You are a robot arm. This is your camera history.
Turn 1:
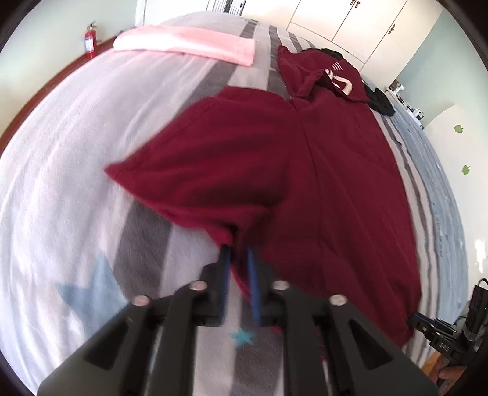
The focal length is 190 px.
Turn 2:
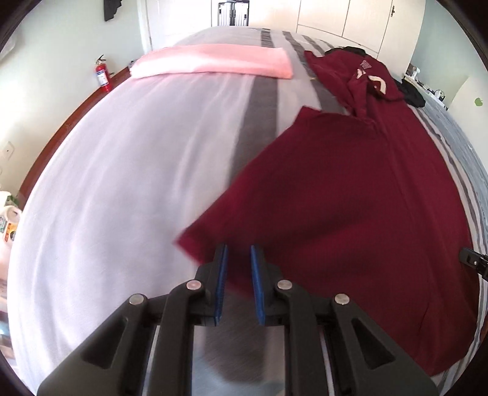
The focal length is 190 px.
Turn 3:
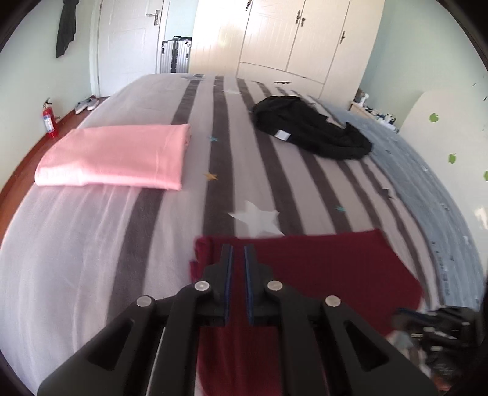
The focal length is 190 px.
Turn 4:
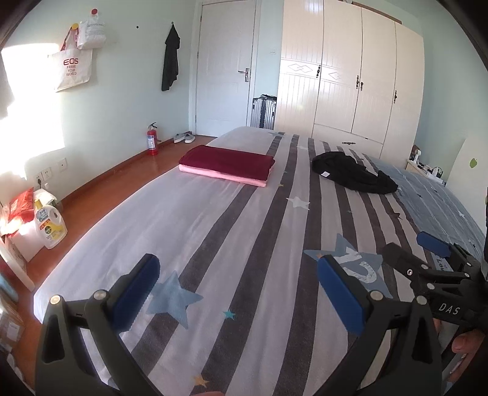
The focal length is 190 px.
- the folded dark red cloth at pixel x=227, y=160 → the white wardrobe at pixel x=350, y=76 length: 159cm.
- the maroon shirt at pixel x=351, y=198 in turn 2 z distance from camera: 15cm.
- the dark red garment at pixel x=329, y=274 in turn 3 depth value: 20cm.
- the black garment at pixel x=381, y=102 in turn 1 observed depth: 47cm.
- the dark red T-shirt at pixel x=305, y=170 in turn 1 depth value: 19cm.
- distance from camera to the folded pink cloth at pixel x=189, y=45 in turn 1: 27cm.
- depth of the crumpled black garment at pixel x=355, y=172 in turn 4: 67cm.
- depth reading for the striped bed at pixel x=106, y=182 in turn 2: 16cm.
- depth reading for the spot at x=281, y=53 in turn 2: 32cm.
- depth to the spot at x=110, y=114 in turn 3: 39cm.
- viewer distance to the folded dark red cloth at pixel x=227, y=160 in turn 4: 63cm.
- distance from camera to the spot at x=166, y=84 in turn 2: 27cm.
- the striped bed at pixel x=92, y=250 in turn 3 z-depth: 17cm.
